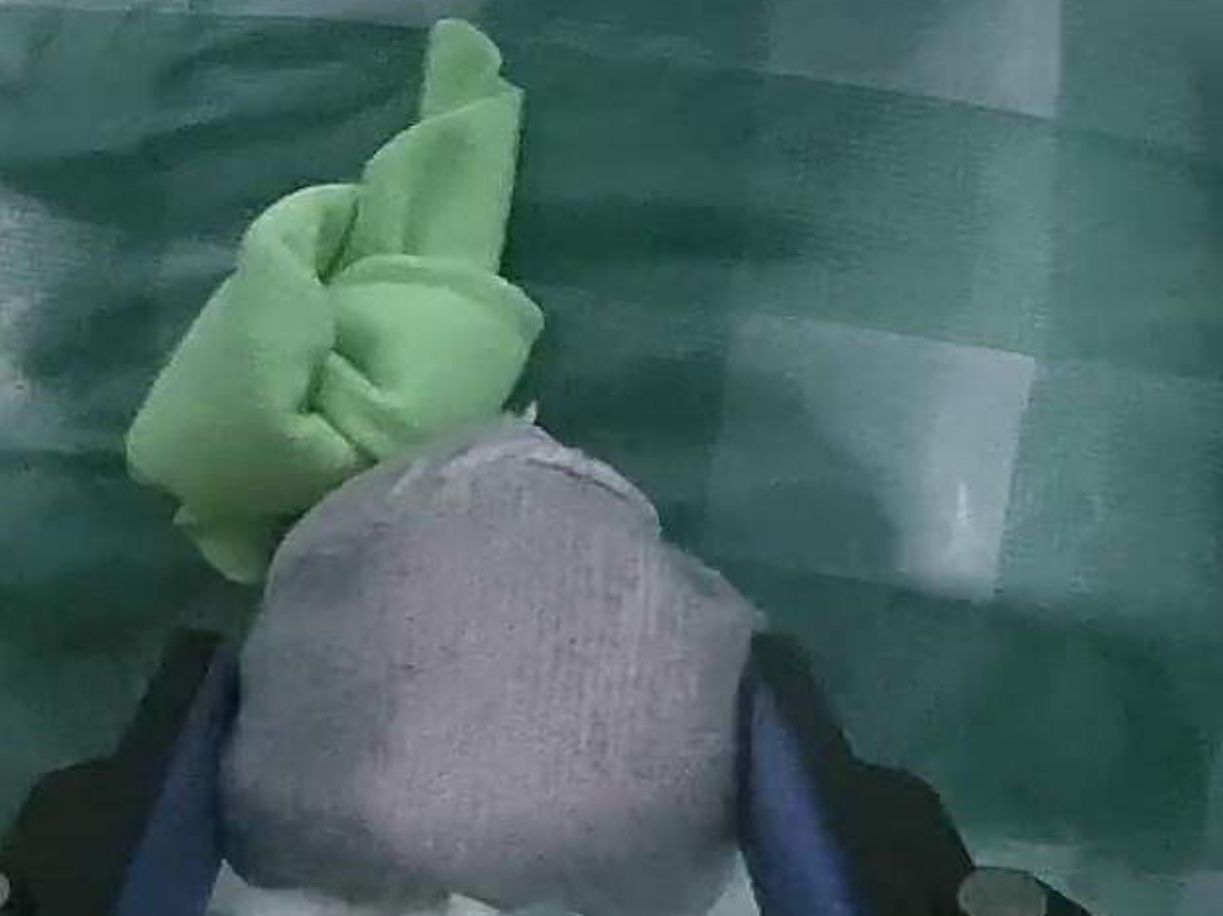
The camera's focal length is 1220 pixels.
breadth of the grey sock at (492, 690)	4.4 cm.
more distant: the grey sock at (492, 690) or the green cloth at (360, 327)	The green cloth.
